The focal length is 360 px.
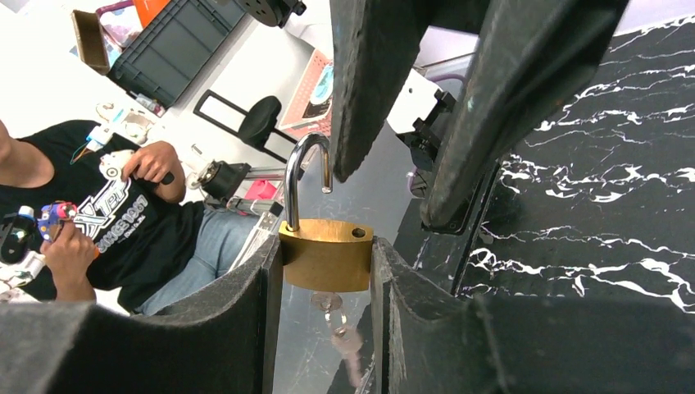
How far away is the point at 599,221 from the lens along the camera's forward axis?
38.5 centimetres

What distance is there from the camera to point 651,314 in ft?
0.109

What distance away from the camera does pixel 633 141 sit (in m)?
0.408

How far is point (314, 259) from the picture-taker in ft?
0.468

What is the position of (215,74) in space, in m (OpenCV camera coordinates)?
(-0.804, -0.763, 2.139)

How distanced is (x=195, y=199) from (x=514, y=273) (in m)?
1.000

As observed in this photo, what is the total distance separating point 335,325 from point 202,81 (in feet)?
6.519

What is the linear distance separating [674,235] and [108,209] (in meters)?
1.127

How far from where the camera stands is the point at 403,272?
99mm

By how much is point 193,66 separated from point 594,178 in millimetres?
2166

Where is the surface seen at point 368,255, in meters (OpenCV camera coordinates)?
(0.008, 0.022, 0.142)

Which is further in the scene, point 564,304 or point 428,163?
point 428,163

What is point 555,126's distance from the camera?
1.608 feet

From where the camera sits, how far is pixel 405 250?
1.775 ft

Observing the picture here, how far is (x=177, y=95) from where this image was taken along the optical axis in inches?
79.35

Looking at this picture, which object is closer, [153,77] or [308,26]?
[308,26]

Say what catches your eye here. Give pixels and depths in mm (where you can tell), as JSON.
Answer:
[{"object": "key", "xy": [328, 301]}, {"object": "brass padlock", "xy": [326, 255], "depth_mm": 141}]

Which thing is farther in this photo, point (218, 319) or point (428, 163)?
point (428, 163)
